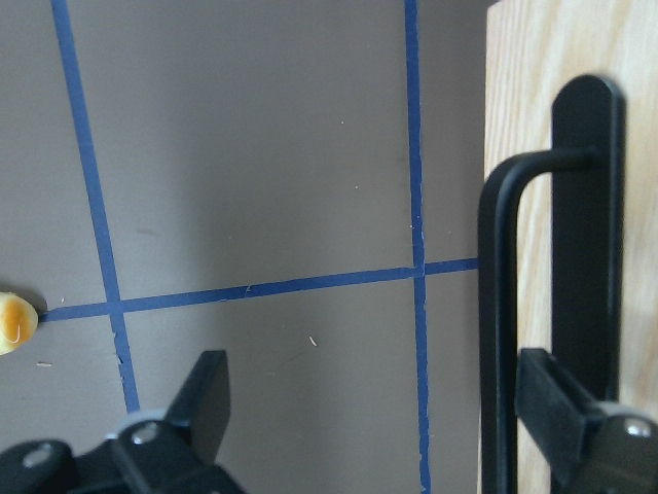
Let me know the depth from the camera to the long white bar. The camera can't see the long white bar from here.
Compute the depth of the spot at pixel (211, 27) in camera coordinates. Estimated at 33.1 cm.
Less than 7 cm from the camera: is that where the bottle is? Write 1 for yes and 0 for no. This image doesn't seem to have a bottle in it.
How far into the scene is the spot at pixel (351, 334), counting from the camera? I'd say 39.5 cm.
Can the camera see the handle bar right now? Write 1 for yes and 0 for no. 1
